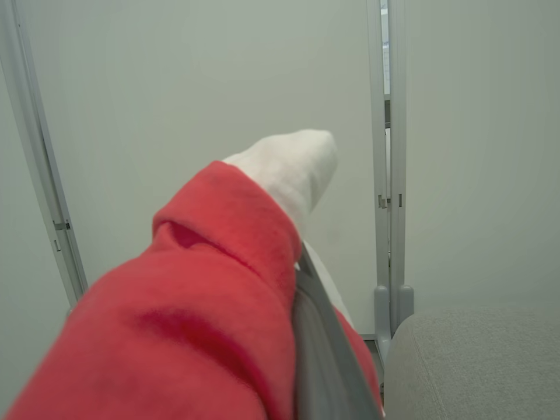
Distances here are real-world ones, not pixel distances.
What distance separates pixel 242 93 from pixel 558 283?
38.12 inches

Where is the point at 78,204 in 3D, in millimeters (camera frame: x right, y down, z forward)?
(-641, -17, 863)

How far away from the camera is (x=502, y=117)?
69.4 cm

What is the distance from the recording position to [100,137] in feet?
2.650

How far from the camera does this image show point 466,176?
2.408 ft

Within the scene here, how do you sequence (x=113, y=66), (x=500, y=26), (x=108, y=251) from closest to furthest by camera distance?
(x=500, y=26) < (x=113, y=66) < (x=108, y=251)

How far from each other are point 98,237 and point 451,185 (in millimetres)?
1041

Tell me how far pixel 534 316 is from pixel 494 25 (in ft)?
2.083

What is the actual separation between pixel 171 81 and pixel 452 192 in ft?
2.615

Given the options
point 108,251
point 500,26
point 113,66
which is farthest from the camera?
point 108,251

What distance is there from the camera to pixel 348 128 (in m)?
0.749

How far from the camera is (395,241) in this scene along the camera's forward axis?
0.793 meters

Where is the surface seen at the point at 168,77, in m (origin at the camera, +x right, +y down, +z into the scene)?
(-0.304, -0.360, 0.755)

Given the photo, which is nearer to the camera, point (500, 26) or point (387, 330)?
point (500, 26)

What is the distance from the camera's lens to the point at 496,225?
747 mm

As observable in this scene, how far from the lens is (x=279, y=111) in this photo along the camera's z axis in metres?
0.753

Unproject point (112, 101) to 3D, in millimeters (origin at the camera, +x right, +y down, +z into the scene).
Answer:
(-477, -310, 781)

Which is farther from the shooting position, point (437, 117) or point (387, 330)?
point (387, 330)

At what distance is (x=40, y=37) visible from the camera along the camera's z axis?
75.2 centimetres

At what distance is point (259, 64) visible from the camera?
0.731m

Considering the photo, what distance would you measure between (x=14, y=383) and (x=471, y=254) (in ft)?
3.985

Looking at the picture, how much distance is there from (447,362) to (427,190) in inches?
18.38
